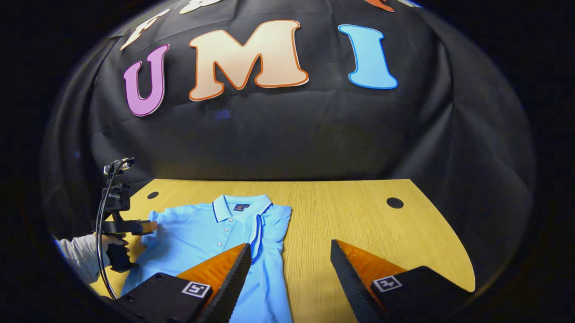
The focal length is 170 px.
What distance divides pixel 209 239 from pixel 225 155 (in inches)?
12.11

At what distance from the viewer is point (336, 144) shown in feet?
1.612

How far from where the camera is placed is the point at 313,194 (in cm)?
47.5

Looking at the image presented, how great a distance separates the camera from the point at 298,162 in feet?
1.723

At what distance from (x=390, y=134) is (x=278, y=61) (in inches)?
16.88

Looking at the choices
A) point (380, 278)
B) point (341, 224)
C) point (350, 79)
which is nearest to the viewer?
point (380, 278)

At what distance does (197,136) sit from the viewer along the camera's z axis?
487 millimetres

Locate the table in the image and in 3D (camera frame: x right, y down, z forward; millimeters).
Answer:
(371,222), at (208, 166, 344)

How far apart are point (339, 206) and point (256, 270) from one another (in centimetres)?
28.3

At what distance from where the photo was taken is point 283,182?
553 mm

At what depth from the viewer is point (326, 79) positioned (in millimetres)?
401

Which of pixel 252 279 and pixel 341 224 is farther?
pixel 341 224

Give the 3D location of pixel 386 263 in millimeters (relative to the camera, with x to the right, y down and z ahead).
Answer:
(71, 81, 81)

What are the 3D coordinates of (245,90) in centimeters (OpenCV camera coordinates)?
(-11.7, -22.7, 41.9)

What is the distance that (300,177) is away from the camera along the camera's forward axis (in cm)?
55.2

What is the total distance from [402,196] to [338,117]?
34.1 cm

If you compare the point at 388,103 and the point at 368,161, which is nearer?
the point at 388,103

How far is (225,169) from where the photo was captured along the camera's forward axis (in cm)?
54.8
